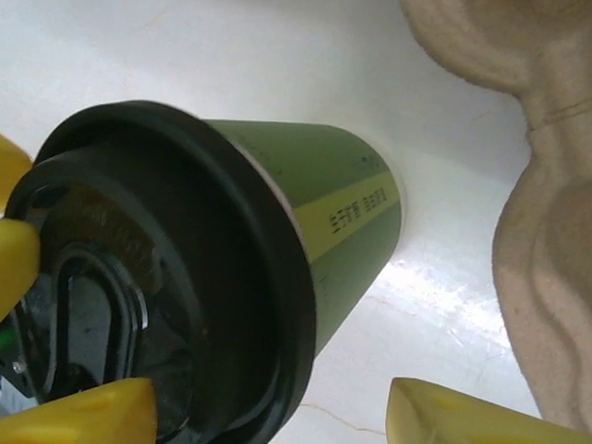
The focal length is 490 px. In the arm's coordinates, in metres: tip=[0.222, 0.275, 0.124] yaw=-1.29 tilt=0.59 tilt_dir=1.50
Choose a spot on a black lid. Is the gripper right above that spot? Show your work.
Black lid: at (167, 303)
Going straight down, the gripper lands at: (287, 387)
Error right in the picture ≈ -0.018 m
Error up in the picture ≈ 0.019 m
Picture right, in the arm's axes = (cos(yaw), sin(yaw)) = (cos(-1.29), sin(-1.29)) = (0.277, -0.961)
Picture up, in the arm's axes = (-sin(yaw), cos(yaw)) = (0.961, 0.277)
Move = error right × picture right + error up × picture up = -0.018 × (0.277, -0.961) + 0.019 × (0.961, 0.277) = (0.013, 0.023) m
New position = tip + move = (0.222, 0.275) + (0.013, 0.023) = (0.235, 0.298) m
Length of the move = √(0.013² + 0.023²) = 0.026 m
Lined up (within 0.02 m)? 0.026 ≥ 0.02, so no
